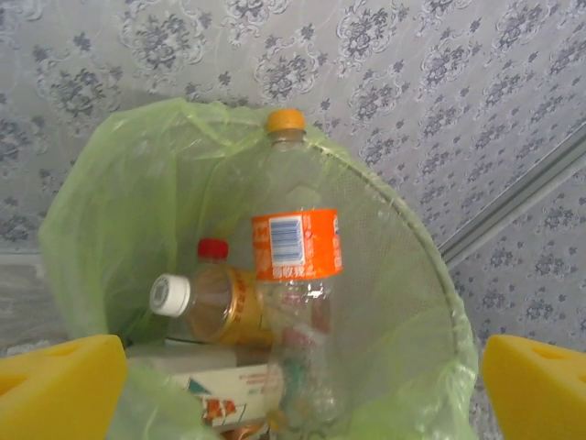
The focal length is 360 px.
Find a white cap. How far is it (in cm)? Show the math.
Location: (169, 292)
Edges: (166, 316), (173, 275)
Size in pixels = √((173 - 166)² + (316 - 275)²) = 42 px
Real size ≈ 3.0 cm
Depth = focal length · real size / size in pixels = 360 · 3.0 / 42 = 25.7 cm
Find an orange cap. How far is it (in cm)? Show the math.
Location: (287, 118)
Edges: (267, 121), (303, 118)
Size in pixels = √((303 - 267)² + (121 - 118)²) = 36 px
Real size ≈ 2.9 cm
Depth = focal length · real size / size in pixels = 360 · 2.9 / 36 = 29.0 cm
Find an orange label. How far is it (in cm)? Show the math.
Location: (296, 245)
Edges: (254, 250), (339, 241)
Size in pixels = √((339 - 254)² + (250 - 241)²) = 85 px
Real size ≈ 6.5 cm
Depth = focal length · real size / size in pixels = 360 · 6.5 / 85 = 27.5 cm
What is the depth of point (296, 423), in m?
0.274
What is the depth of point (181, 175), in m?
0.283
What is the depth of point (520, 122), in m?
0.527
